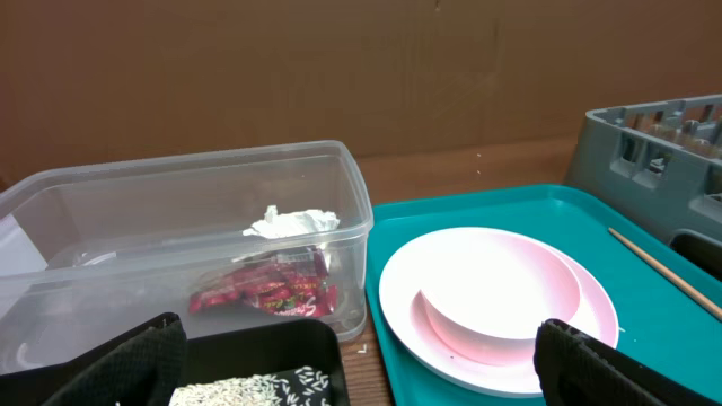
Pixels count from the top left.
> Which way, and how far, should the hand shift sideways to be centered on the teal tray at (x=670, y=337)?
24.4 centimeters to the right
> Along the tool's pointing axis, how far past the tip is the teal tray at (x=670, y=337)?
Roughly 14.1 centimeters
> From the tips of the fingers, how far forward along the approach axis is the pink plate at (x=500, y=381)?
Roughly 9.9 centimeters
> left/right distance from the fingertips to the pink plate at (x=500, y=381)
9.5 centimeters to the right
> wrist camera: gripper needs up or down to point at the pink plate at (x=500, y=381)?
Down
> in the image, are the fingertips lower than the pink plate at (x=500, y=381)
No
